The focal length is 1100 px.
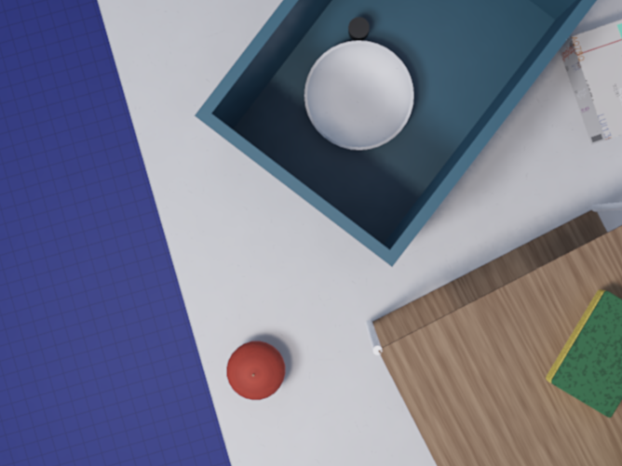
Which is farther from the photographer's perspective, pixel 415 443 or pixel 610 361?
pixel 415 443

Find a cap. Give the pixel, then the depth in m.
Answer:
(358, 29), 1.334 m

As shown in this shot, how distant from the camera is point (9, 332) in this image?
83.15 inches

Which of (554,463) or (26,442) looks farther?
(26,442)

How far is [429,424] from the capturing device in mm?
1065

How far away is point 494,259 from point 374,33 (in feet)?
1.043

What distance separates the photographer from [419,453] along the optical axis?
136.4 centimetres

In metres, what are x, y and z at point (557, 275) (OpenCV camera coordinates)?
(0.239, 0.042, 1.061)

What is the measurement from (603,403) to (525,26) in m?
0.529

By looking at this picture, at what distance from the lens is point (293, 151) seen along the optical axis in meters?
1.363

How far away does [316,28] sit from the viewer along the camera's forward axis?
4.465ft

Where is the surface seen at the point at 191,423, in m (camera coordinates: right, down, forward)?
(-0.228, 0.364, 2.105)

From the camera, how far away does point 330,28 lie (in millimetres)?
1361

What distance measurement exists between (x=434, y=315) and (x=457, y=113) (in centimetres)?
25.2

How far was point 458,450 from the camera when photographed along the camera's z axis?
106.4 centimetres

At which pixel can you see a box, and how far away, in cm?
[608, 82], 128.0 cm

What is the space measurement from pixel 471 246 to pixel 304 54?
316 mm

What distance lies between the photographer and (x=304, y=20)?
1280 mm

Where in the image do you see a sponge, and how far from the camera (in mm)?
(605, 352), 1029 mm

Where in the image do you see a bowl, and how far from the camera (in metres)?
[358, 95], 1.356 metres
